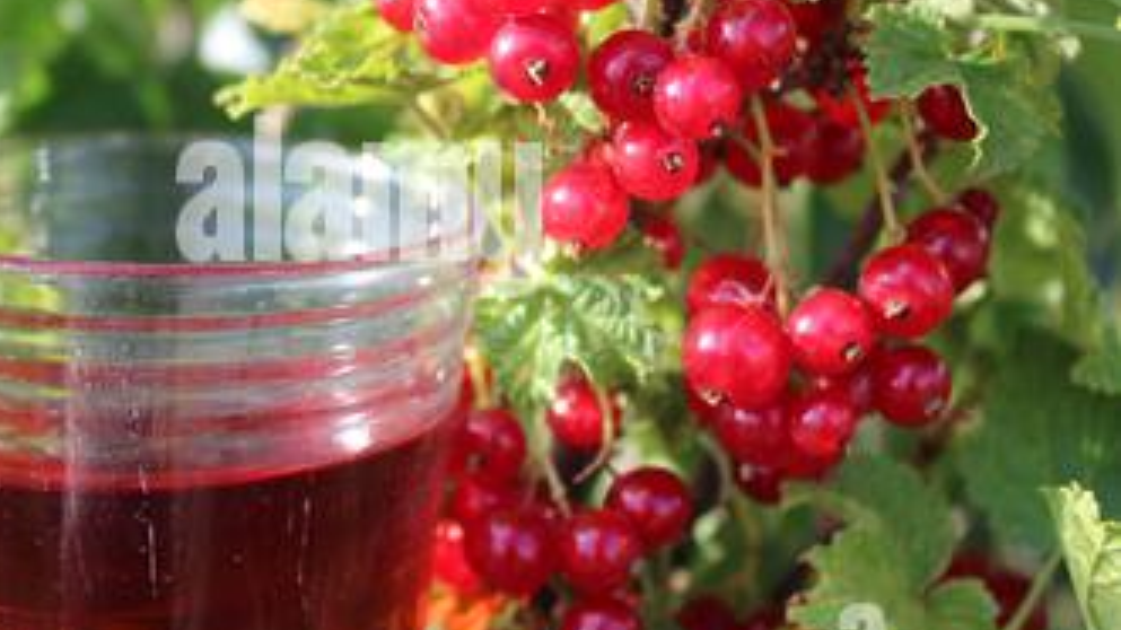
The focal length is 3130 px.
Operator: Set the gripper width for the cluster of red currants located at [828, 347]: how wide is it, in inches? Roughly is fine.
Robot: 1
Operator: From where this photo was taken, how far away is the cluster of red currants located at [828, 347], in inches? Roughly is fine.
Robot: 12
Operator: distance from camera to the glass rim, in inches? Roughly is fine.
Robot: 12
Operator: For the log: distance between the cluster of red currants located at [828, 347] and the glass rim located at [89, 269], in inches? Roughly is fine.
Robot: 3
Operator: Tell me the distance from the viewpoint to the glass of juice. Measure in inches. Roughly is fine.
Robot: 12
